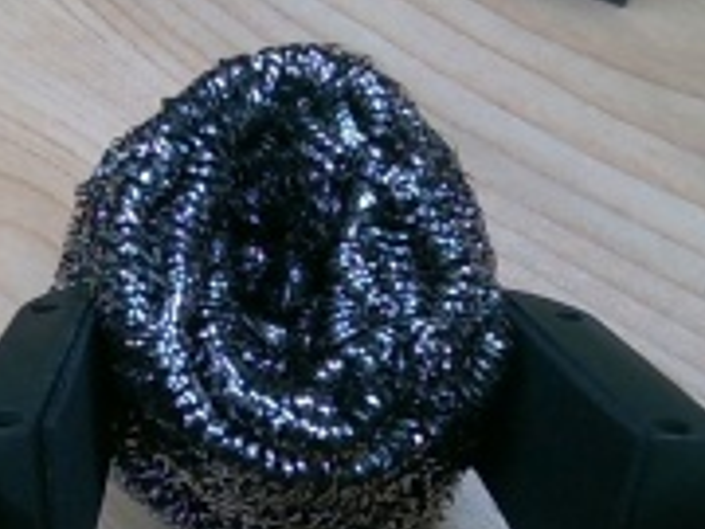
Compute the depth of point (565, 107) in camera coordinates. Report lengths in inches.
6.4 inches
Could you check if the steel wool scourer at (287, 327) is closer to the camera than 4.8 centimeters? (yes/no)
No
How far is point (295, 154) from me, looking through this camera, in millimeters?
95 millimeters
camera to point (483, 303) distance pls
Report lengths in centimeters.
9.2 centimeters
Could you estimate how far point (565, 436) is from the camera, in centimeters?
8.5 centimeters
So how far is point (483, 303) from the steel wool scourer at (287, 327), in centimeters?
2.1 centimeters
